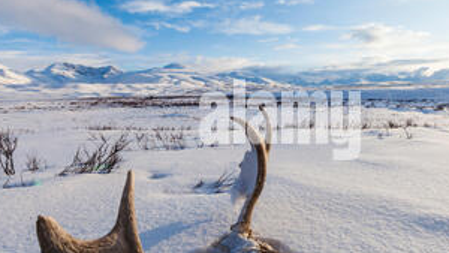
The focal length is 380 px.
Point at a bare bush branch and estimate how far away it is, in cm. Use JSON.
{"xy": [98, 156], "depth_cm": 235.4}
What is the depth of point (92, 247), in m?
0.906
